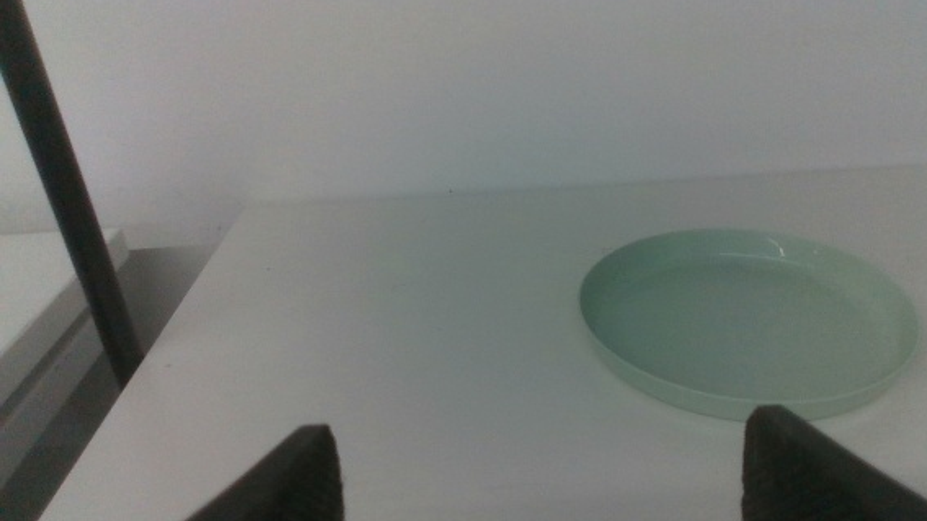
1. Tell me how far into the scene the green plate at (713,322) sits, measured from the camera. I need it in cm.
43.6 centimeters
